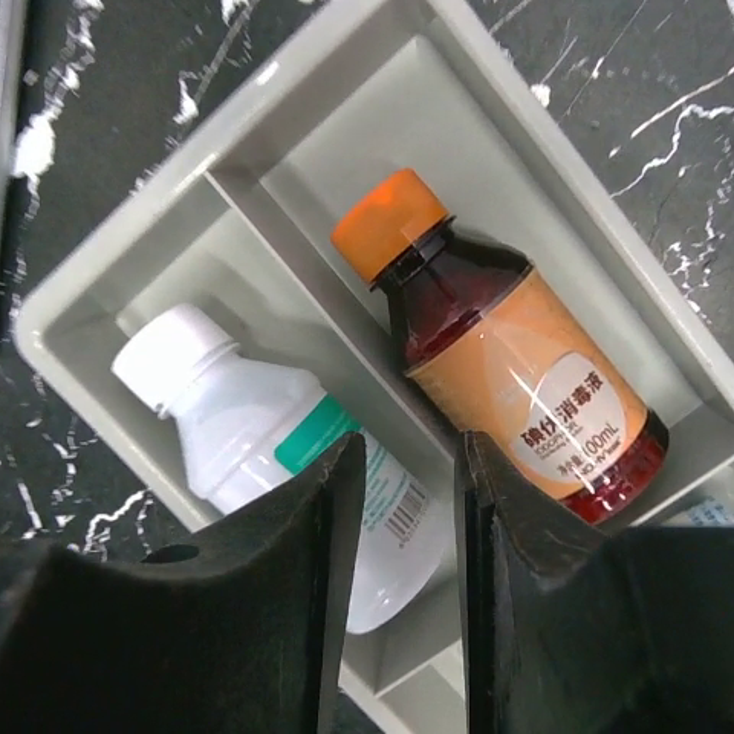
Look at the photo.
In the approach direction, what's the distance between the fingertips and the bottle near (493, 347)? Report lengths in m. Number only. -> 0.011
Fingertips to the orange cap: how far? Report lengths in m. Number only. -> 0.055
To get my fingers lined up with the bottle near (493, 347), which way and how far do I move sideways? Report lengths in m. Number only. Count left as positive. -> -0.020
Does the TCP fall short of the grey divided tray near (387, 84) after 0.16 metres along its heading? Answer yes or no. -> no
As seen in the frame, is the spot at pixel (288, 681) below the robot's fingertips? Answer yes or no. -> yes
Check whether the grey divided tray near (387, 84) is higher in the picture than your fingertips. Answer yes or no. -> yes
